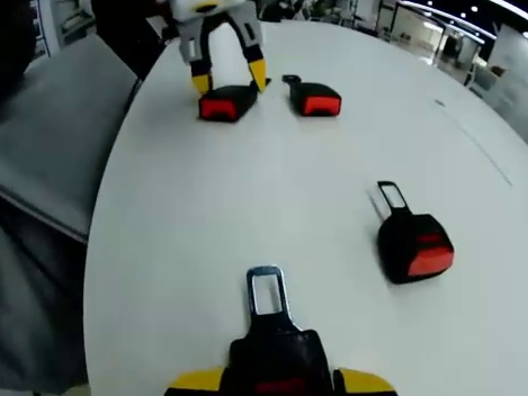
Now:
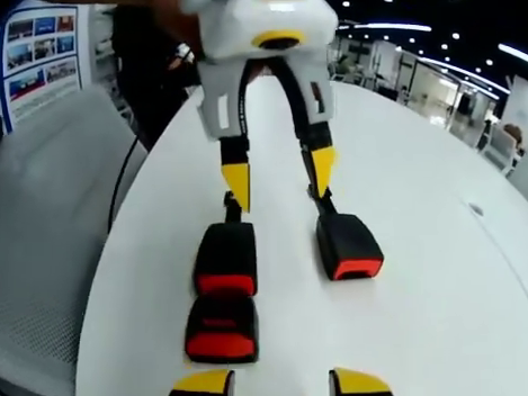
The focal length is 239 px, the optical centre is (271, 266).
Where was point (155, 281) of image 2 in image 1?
[165, 133]
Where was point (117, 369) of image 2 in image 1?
[133, 187]
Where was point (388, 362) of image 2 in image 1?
[358, 160]
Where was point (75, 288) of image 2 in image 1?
[93, 162]
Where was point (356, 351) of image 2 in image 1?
[329, 151]
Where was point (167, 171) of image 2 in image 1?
[163, 84]
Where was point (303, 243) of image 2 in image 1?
[279, 103]
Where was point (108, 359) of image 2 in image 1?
[125, 184]
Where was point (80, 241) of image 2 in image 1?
[95, 133]
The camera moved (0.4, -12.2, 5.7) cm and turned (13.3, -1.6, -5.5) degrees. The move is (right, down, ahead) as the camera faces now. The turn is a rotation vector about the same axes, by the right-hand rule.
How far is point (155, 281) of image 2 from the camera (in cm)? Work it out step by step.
Same point in image 1: (165, 133)
Lens distortion: too large to triangulate
Depth by eye ≈ 20.2 cm
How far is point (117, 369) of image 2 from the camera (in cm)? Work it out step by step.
Same point in image 1: (133, 187)
Lens distortion: too large to triangulate
Depth by eye ≈ 14.8 cm
